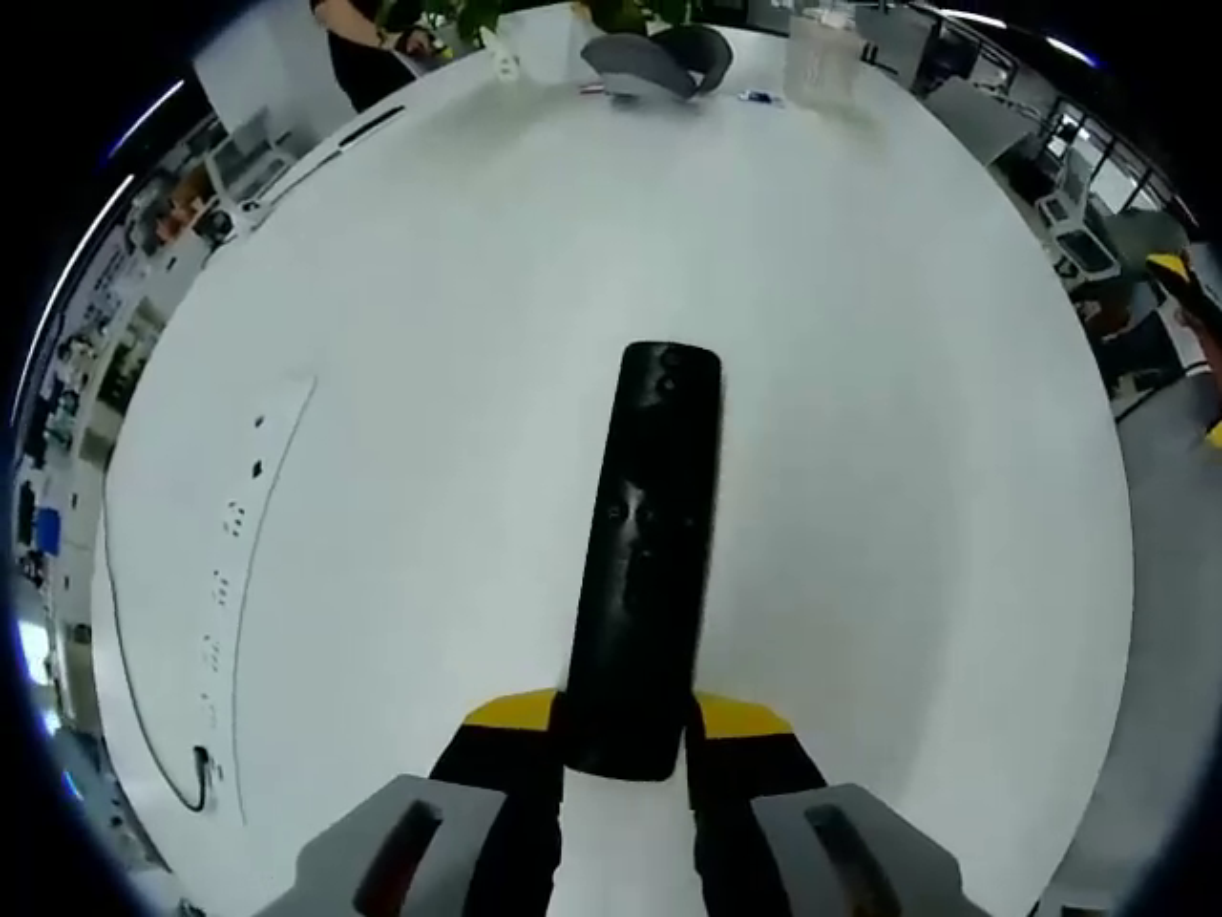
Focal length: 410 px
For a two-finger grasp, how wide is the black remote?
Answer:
approx. 1.4 inches
